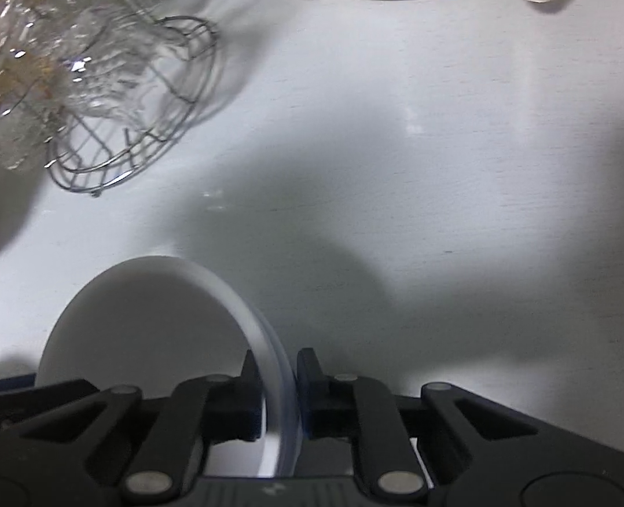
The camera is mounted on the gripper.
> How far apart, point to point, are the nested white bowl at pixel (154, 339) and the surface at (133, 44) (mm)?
Somewhere around 152 mm.
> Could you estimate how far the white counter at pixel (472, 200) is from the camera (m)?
Close to 0.181 m.
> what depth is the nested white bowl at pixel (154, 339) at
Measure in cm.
I'd estimate 16.9 cm.
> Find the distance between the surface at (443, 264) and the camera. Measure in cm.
17.7 cm from the camera.
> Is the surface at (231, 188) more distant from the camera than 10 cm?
yes
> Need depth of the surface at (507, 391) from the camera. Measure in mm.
Estimated at 150 mm.
